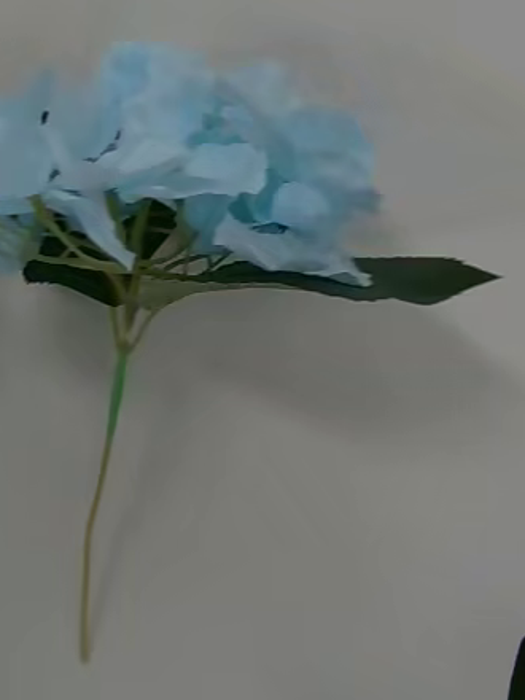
camera to the spot at (430, 46) distance pls

~246 millimetres

What's the distance to the spot at (479, 608) from the camera position?

~257 millimetres

Quick check: how far is the spot at (174, 645) from the spot at (153, 476)?

~83 millimetres

